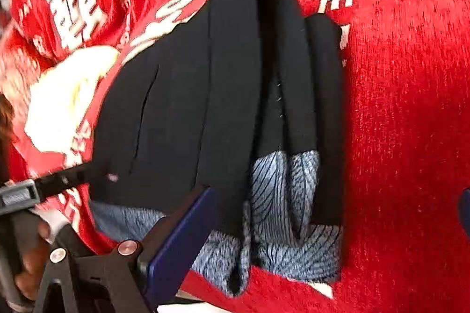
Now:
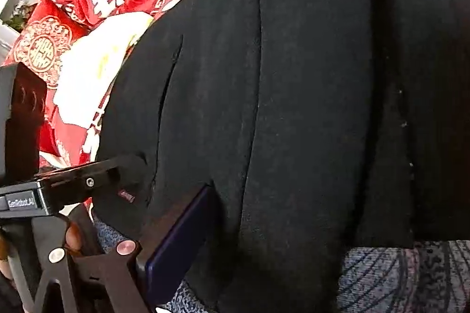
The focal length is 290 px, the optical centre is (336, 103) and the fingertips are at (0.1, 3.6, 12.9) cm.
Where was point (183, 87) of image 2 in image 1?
[157, 110]
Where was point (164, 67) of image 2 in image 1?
[142, 94]
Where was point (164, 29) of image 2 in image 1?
[140, 65]
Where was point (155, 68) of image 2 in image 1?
[136, 93]
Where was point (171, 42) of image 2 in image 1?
[148, 73]
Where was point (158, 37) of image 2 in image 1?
[136, 70]
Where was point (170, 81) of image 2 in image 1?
[145, 105]
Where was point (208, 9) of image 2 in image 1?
[176, 55]
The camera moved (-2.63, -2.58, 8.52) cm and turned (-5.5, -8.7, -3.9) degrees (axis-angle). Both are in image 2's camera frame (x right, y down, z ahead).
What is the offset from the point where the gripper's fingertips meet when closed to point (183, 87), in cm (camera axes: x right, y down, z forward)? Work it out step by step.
Match in image 1: (157, 110)
Lens distortion: too large to triangulate
Depth ~ 12.6 cm
Right of the camera ~ -7.4 cm
Down from the camera ~ -0.8 cm
From the fingertips = (right, down, depth) - fingertips = (-7.4, -0.8, 12.6) - (0.1, 3.6, 12.9) = (-7.5, -4.4, -0.3) cm
Would the fingertips close on that exact spot? no
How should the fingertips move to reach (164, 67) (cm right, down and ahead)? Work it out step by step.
Match in image 1: (142, 94)
Lens distortion: too large to triangulate
Depth ~ 14.6 cm
Right of the camera ~ -10.0 cm
Down from the camera ~ -2.1 cm
From the fingertips = (right, down, depth) - fingertips = (-10.0, -2.1, 14.6) - (0.1, 3.6, 12.9) = (-10.1, -5.7, 1.7) cm
Would the fingertips close on that exact spot? no
